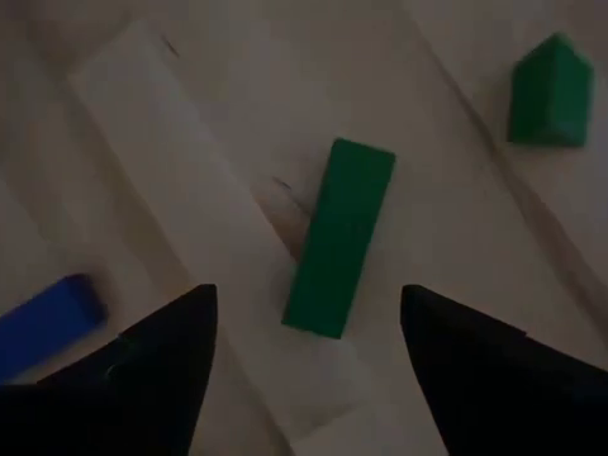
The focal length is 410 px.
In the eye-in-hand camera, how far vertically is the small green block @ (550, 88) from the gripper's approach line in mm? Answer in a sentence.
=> The gripper's vertical error to the small green block @ (550, 88), expressed in its own frame, is 52 mm up.
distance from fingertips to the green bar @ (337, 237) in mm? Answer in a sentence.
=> The green bar @ (337, 237) sits 52 mm from the gripper's fingertips.
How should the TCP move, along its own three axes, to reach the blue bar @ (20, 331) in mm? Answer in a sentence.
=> My fingers reach the blue bar @ (20, 331) once I move 119 mm to the left, 46 mm down and 53 mm forward.
